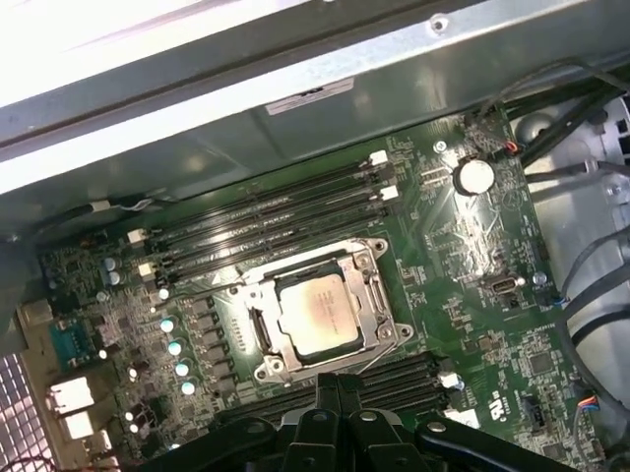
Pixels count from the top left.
Checking: how far is the surface at 489,256 from my camera right now?
Answer:
Depth: 239 mm.
How far is the surface at 120,149 to the cpu @ 317,313?
Answer:
My estimate is 165 mm.
What's the spatial distance between the surface at 295,140 and the surface at 219,390?
Answer:
About 166 mm.
